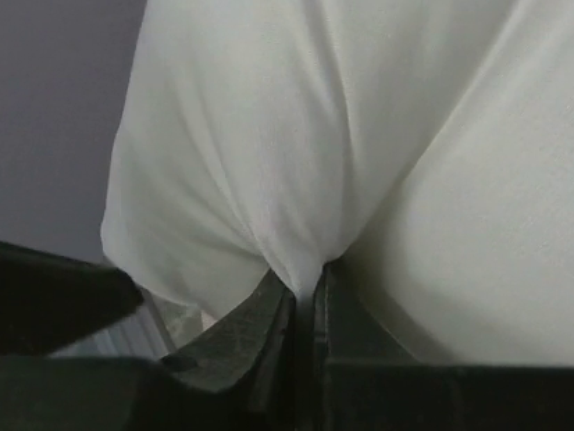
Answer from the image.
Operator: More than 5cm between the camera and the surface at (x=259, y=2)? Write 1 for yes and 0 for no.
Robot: 1
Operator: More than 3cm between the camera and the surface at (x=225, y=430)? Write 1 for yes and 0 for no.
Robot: 1
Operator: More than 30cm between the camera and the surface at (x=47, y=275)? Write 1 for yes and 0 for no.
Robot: 0
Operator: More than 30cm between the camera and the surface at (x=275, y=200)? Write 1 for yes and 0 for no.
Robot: 0
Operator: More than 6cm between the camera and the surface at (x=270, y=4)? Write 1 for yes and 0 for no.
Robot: 1
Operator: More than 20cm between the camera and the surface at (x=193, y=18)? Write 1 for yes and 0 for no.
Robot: 0
